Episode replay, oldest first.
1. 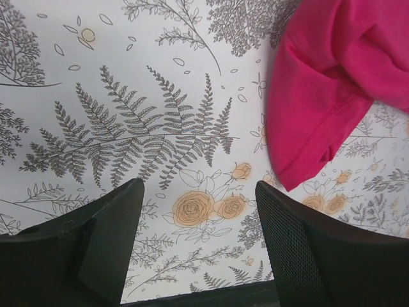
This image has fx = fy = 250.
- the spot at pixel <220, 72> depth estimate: 18.7 cm
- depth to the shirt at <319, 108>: 21.0 cm
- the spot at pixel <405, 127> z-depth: 28.8 cm
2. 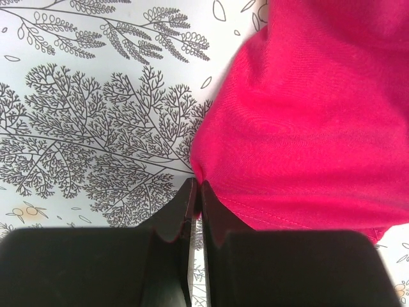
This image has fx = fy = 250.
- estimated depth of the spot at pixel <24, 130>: 13.3 cm
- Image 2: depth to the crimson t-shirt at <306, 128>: 13.3 cm
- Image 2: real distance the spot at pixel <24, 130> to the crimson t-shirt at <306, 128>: 15.1 cm
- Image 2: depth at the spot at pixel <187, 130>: 13.6 cm
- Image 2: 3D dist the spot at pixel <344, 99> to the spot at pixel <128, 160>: 12.1 cm
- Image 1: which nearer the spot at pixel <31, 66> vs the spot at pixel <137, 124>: The spot at pixel <31, 66>
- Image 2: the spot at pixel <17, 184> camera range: 14.9 cm
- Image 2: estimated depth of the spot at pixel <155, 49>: 11.7 cm
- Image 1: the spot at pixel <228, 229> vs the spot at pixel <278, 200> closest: The spot at pixel <278, 200>
